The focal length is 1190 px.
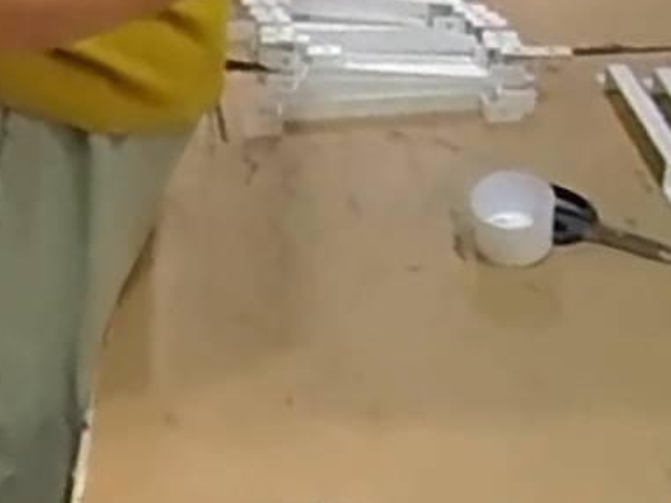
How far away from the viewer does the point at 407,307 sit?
965mm

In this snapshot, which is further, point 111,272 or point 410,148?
point 410,148

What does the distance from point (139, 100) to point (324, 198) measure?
311 millimetres

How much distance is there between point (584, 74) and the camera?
4.110 ft

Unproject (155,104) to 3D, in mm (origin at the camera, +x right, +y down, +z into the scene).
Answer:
(-117, -95, 799)

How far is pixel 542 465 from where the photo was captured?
783mm

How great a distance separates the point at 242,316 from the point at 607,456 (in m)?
0.30

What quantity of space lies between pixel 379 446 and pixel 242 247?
299 mm

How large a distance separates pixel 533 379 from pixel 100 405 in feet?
1.02

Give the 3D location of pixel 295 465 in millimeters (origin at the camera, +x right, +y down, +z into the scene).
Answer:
(-26, 141, 780)

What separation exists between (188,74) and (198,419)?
23.2 centimetres

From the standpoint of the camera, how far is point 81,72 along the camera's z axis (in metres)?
0.76

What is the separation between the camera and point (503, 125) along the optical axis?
113.7 centimetres

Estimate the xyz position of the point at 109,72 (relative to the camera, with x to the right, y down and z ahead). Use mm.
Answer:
(-141, -111, 771)

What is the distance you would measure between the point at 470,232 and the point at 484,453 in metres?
0.24

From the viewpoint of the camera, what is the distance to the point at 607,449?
78.4cm

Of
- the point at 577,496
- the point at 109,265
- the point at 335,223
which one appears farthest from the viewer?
the point at 335,223

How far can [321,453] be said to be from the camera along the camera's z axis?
2.593 ft

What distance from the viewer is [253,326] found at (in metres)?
0.90

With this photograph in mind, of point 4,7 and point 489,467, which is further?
point 489,467

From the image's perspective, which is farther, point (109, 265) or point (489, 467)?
point (109, 265)

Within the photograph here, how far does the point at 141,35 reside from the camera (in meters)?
0.79

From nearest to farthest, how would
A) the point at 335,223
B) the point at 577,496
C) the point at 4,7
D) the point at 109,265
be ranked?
the point at 4,7
the point at 577,496
the point at 109,265
the point at 335,223
